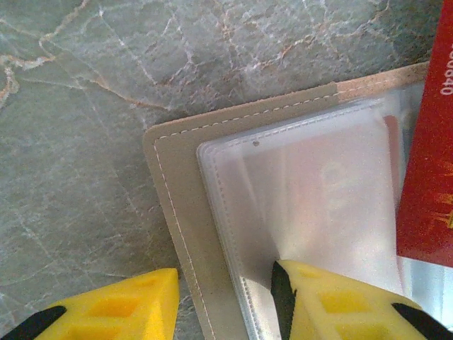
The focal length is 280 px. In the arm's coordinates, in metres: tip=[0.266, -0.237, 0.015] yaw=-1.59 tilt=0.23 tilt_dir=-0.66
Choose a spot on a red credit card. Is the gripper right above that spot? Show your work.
Red credit card: pixel (425, 214)
Spot straight below the gripper: (225, 270)
Error right in the picture ≈ 0.062 m
Error up in the picture ≈ 0.021 m
Picture right, in the arm's axes = (cos(yaw), sin(yaw)) = (cos(-1.59), sin(-1.59)) = (-0.019, -1.000)
Picture up, in the arm's axes = (-sin(yaw), cos(yaw)) = (1.000, -0.019)
Move = error right × picture right + error up × picture up = 0.062 × (-0.019, -1.000) + 0.021 × (1.000, -0.019) = (0.020, -0.062) m
Target = tip + move = (0.266, -0.237) + (0.020, -0.062) = (0.286, -0.299) m
Length of the move = √(0.020² + (-0.062)²) = 0.065 m
Lined up (within 0.02 m)? 0.065 ≥ 0.02, so no
